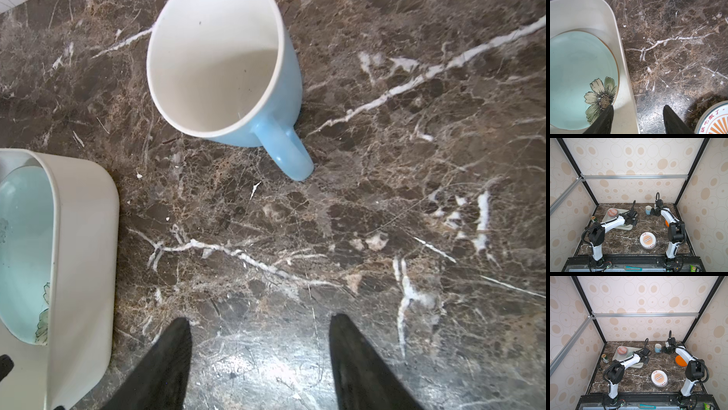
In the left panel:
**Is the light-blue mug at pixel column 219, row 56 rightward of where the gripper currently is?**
Nope.

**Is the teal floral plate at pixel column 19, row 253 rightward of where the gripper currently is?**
Nope.

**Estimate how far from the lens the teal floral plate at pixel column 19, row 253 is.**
0.343 meters.

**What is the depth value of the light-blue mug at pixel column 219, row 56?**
0.189 meters.

